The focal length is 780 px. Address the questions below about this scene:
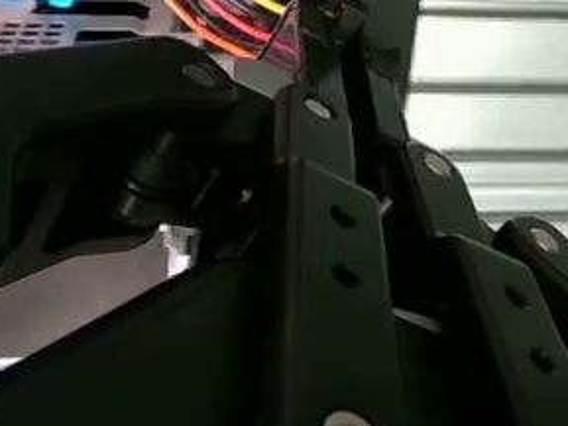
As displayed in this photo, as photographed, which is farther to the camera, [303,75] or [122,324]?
[303,75]

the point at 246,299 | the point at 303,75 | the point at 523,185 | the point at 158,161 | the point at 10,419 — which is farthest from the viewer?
the point at 523,185

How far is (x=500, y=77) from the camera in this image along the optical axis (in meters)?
0.389

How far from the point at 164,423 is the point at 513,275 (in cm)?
5.2

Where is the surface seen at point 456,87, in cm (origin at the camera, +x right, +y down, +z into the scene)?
(8.8, -6.4, 39.0)

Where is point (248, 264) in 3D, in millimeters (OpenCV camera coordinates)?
(-4, 6, 92)

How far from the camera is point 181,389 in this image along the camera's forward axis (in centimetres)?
7.2

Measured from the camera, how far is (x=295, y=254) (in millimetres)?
84

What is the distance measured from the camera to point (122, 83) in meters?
0.101

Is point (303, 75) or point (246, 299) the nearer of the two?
point (246, 299)

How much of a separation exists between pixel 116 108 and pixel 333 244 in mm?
32

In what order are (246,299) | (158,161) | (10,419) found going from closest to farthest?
(10,419)
(246,299)
(158,161)

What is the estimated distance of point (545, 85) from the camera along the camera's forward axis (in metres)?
0.395

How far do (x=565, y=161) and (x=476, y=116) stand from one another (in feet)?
0.202

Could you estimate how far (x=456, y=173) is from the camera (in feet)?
0.421

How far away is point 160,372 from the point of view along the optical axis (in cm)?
7.3

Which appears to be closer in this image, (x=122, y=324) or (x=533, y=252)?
(x=122, y=324)

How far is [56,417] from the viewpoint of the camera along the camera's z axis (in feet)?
0.212

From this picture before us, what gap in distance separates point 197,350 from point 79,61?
0.044m

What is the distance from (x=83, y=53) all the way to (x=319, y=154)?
0.035 metres

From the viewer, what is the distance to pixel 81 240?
0.106 m

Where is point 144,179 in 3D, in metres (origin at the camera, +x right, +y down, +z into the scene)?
(-0.019, -0.005, 0.108)

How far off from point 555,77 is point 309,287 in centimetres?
34.9
